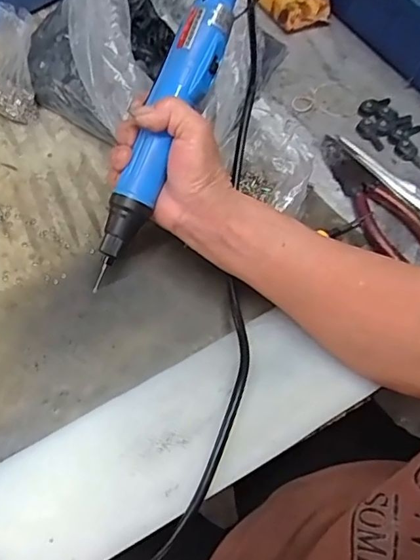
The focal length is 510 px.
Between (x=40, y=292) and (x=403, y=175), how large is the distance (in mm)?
340

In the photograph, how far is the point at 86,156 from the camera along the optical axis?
48.1 centimetres

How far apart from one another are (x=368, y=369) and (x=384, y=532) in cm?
12.8

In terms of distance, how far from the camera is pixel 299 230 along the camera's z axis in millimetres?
384

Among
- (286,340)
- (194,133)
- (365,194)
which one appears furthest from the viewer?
(365,194)

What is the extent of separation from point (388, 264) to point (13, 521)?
1.009 ft

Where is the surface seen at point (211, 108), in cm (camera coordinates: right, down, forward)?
(-0.6, -14.2, 45.4)

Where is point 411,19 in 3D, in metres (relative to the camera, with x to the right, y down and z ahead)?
(0.166, -0.225, 0.524)

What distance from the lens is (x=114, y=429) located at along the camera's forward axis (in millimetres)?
353

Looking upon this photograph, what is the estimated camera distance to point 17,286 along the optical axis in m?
0.405

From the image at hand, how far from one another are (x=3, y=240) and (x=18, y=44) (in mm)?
168

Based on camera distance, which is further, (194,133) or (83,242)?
(83,242)

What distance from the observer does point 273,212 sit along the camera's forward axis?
1.269 ft

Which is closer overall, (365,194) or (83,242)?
(83,242)

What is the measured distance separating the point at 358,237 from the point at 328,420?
0.166 m

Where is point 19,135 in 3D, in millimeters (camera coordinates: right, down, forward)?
(-188, -138, 477)

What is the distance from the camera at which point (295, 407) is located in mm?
391

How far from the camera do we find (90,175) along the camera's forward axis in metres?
0.472

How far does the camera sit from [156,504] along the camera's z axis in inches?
13.32

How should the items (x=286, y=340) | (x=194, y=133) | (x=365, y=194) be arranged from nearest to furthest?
(x=194, y=133) → (x=286, y=340) → (x=365, y=194)

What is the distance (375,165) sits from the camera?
51.3 cm

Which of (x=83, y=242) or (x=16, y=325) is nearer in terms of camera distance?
(x=16, y=325)

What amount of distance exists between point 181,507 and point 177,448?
1.57 inches
